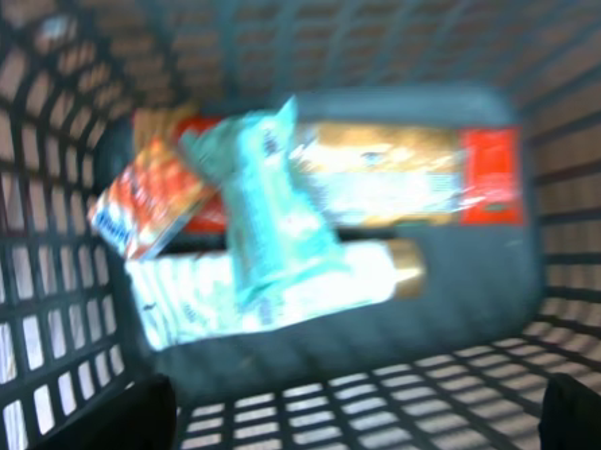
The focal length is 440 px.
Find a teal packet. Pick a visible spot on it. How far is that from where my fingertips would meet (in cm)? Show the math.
Where the fingertips would meet: pixel (349, 399), depth ≈ 9.5 cm
Teal packet: pixel (283, 241), depth ≈ 30.5 cm
Ahead = object depth - fingertip depth = 30.5 - 9.5 = 21.0 cm
Right of the fingertips ≈ -4.8 cm
Down from the fingertips ≈ -3.5 cm
Total distance = sqrt(ahead^2 + right^2 + down^2) = sqrt(21.0^2 + (-4.8)^2 + (-3.5)^2) = 21.8 cm
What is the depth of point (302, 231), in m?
0.311
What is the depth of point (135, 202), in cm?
28.3
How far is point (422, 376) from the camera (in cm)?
33.4
